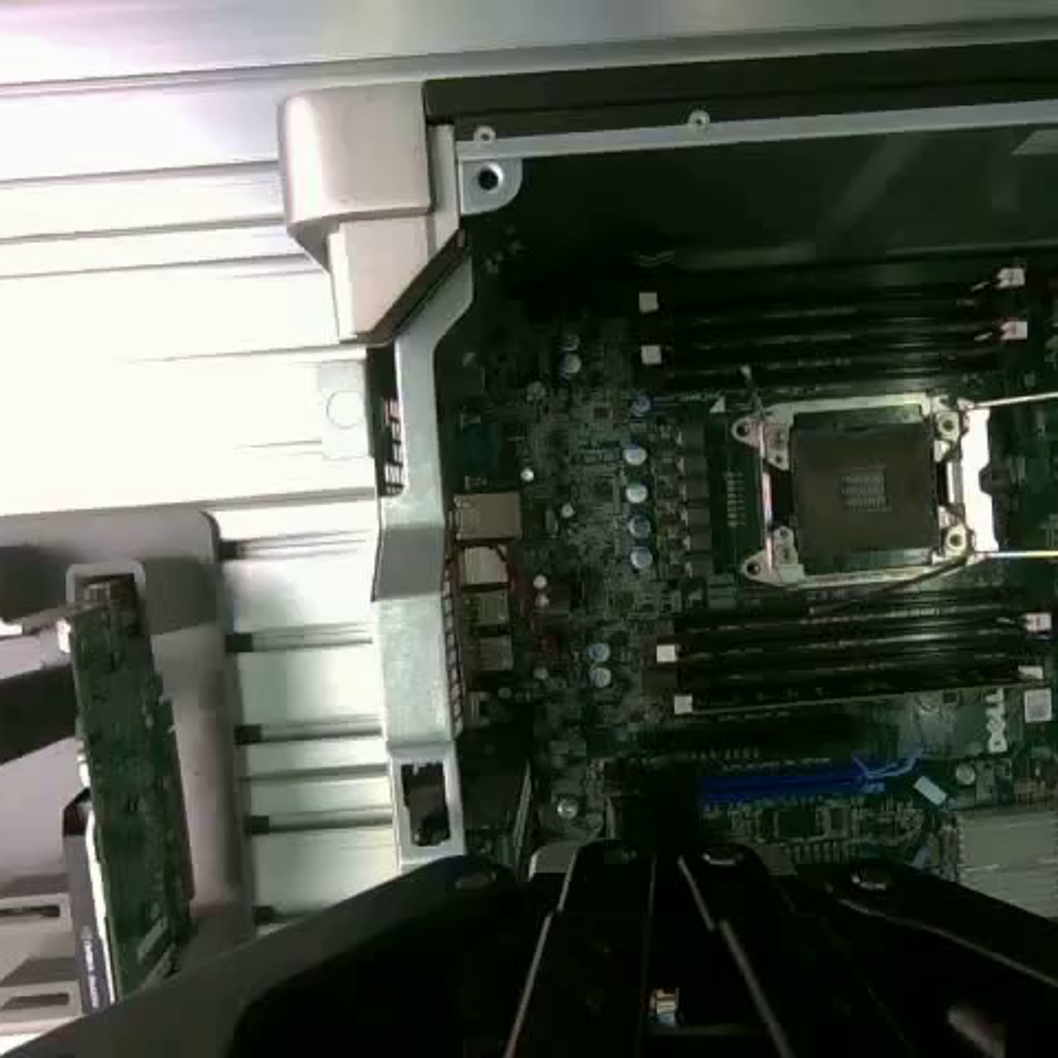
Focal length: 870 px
With the camera unmoved, the horizontal direction the motherboard at 827,563 must move in to be centred is left.
As the camera sees it, getting the motherboard at 827,563 to the square processor socket at 860,474 takes a move of 0.5 inches to the right, 1.4 inches up and 0.0 inches back.
